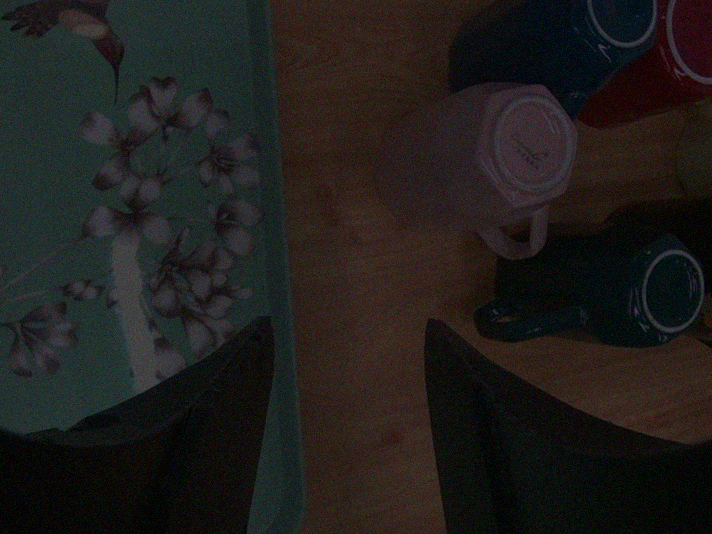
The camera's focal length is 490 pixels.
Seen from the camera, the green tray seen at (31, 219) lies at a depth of 26.6 centimetres.
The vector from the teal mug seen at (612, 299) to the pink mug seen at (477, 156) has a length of 11.8 centimetres.
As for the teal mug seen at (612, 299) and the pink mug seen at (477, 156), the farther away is the teal mug.
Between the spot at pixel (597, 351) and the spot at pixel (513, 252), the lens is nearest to the spot at pixel (513, 252).
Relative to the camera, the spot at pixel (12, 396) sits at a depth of 26.7 centimetres.
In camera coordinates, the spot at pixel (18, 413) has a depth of 26.8 centimetres.
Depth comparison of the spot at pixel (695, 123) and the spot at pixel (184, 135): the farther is the spot at pixel (695, 123).
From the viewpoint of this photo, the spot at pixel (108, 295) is 28.0 centimetres away.
